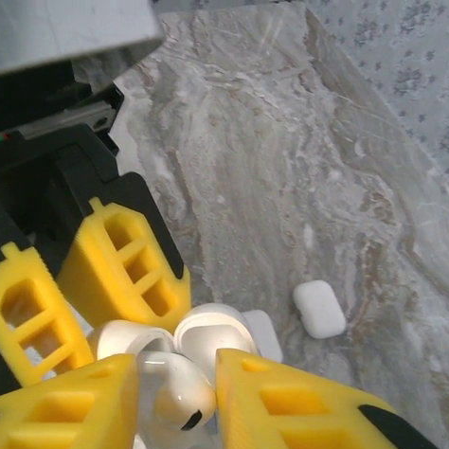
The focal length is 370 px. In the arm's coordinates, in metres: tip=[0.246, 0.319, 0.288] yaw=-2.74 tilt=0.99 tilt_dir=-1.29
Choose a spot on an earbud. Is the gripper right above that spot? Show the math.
Earbud: at (184, 397)
Spot straight below the gripper: (173, 370)
Offset right in the image: about 0.003 m
Offset up in the image: about -0.007 m
Image right, in the arm's axes = (cos(yaw), sin(yaw)) = (cos(-2.74), sin(-2.74)) = (-0.920, -0.391)
Image up, in the arm's axes = (-sin(yaw), cos(yaw)) = (0.391, -0.920)
Move = offset right * image right + offset up * image up = 0.003 * (-0.920, -0.391) + (-0.007) * (0.391, -0.920) = (-0.005, 0.005) m
Target = tip + move = (0.246, 0.319) + (-0.005, 0.005) = (0.241, 0.324) m
Length of the move = sqrt((-0.005)^2 + 0.005^2) = 0.007 m
Lined up (within 0.02 m)? 0.007 < 0.02, so yes
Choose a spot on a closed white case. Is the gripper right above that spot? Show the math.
Closed white case: at (319, 309)
Spot straight below the gripper: (173, 370)
Offset right in the image: about 0.198 m
Offset up in the image: about 0.100 m
Image right, in the arm's axes = (cos(yaw), sin(yaw)) = (cos(-2.74), sin(-2.74)) = (-0.920, -0.391)
Image up, in the arm's axes = (-sin(yaw), cos(yaw)) = (0.391, -0.920)
Move = offset right * image right + offset up * image up = 0.198 * (-0.920, -0.391) + 0.100 * (0.391, -0.920) = (-0.143, -0.169) m
Target = tip + move = (0.246, 0.319) + (-0.143, -0.169) = (0.103, 0.150) m
Length of the move = sqrt((-0.143)^2 + (-0.169)^2) = 0.221 m
Lined up (within 0.02 m)? 0.221 >= 0.02, so no
